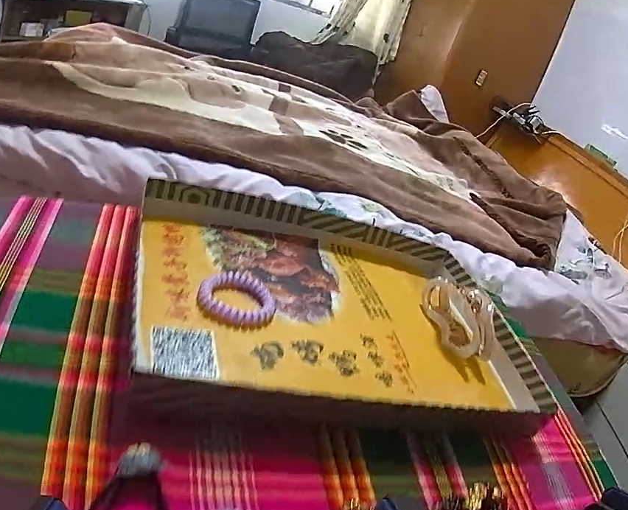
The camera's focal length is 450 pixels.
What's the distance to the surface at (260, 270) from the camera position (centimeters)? Estimated at 36.0 cm.
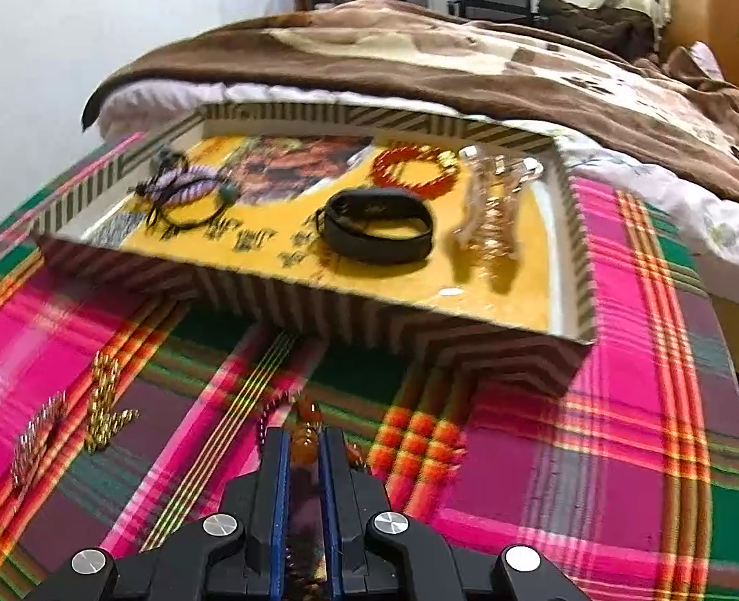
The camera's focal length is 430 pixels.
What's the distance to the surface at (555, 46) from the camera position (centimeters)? Estimated at 134.7 cm.
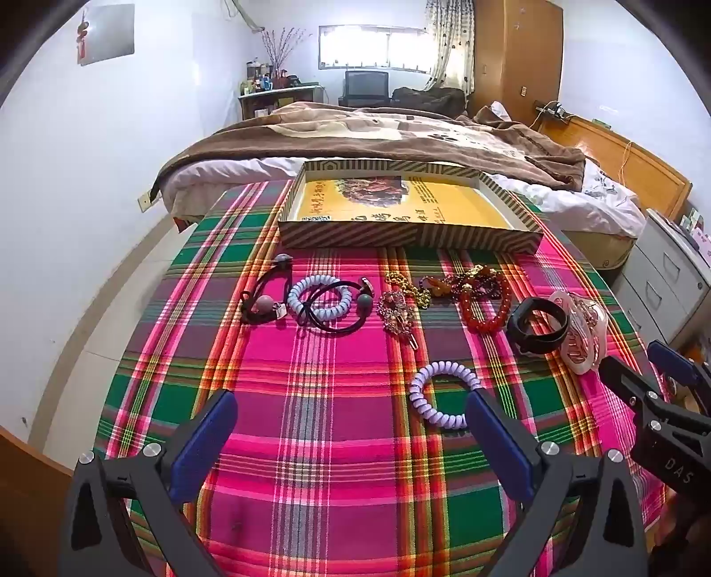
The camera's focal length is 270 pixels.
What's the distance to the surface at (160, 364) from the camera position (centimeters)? Estimated at 18.8 cm.
